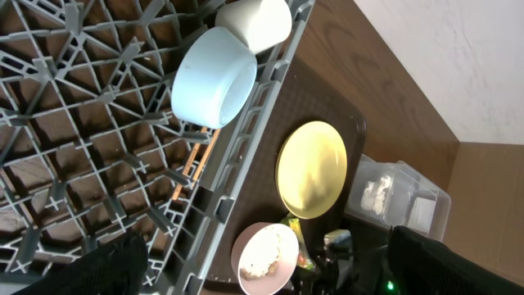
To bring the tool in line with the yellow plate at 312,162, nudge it right.
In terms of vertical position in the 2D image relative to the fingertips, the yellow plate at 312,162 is further up.
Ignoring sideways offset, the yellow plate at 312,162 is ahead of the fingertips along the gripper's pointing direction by 38 cm.
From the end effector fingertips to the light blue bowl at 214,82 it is 20 cm.
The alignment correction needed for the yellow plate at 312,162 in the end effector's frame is 9 cm to the right and 18 cm down.
